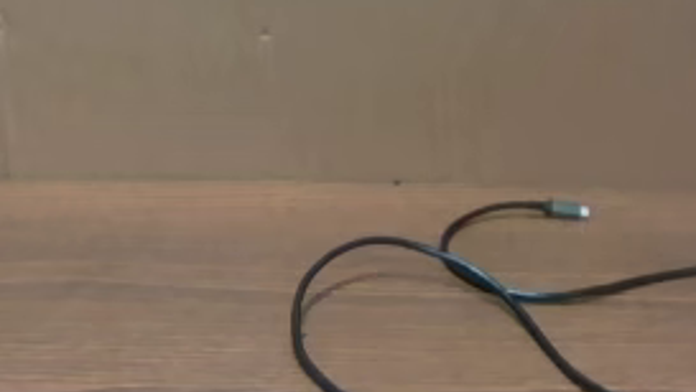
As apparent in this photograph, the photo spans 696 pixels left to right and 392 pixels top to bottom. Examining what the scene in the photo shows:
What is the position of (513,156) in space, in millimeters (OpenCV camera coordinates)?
(123, -30, 647)

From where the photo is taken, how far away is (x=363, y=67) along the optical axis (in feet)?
1.995

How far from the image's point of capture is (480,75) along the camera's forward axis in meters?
0.619

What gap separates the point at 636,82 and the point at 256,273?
321mm

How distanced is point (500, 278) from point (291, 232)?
0.451ft

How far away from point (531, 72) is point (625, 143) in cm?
9.6

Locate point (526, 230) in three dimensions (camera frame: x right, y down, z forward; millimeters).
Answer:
(119, 24, 580)

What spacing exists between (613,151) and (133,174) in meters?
0.364

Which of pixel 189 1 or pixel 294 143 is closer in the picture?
pixel 189 1

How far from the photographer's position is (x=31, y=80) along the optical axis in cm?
58.6

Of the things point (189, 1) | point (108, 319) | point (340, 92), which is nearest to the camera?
point (108, 319)

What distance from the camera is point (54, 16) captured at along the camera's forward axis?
0.570m

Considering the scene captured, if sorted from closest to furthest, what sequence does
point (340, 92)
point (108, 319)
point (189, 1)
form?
point (108, 319) → point (189, 1) → point (340, 92)

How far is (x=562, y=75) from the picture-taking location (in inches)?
24.59

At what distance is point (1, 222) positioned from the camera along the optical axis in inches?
21.38

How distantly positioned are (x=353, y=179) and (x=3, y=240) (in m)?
0.261

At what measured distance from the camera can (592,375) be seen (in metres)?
0.434

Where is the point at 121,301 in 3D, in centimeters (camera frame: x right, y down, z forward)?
(-13.1, 6.1, 46.3)

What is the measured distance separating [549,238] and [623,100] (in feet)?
0.442

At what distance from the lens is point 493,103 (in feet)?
2.062

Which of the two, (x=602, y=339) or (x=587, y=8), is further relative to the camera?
(x=587, y=8)

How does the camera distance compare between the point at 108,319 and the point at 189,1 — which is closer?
the point at 108,319

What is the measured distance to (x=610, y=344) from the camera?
1.508 feet
